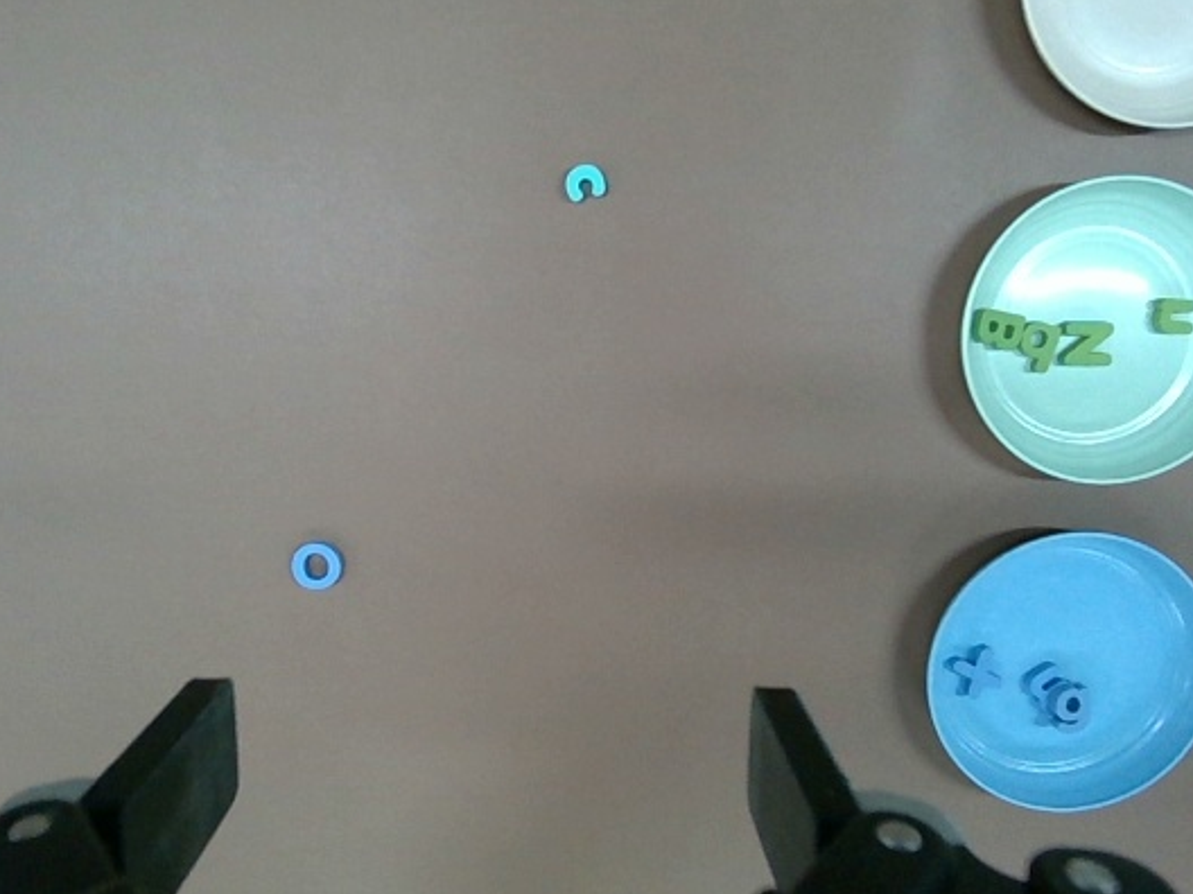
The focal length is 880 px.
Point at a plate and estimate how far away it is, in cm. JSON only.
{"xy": [1096, 630], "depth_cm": 60.0}
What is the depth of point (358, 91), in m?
0.560
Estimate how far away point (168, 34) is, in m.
0.554
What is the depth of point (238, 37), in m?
0.555
